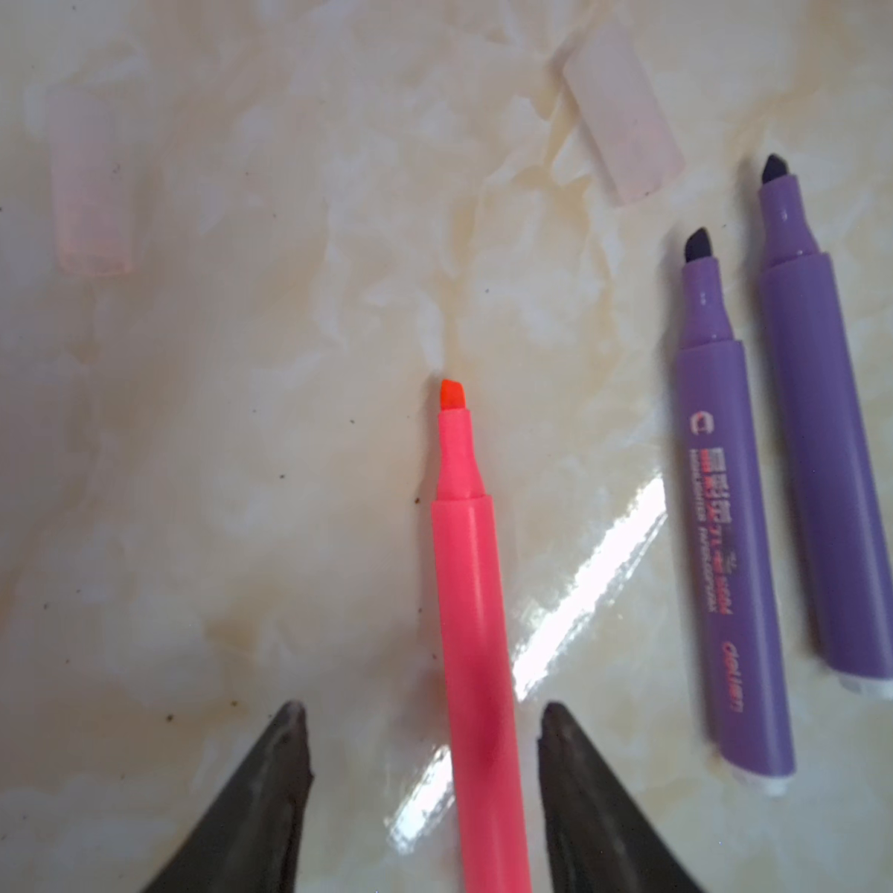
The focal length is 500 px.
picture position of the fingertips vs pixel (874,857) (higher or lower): Higher.
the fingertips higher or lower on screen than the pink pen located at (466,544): Lower.
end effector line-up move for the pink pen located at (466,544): 1 cm to the right, then 2 cm up.
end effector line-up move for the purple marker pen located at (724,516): 7 cm to the right, then 2 cm up.
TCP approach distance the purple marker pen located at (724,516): 4 cm.
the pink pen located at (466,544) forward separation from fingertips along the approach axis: 3 cm.
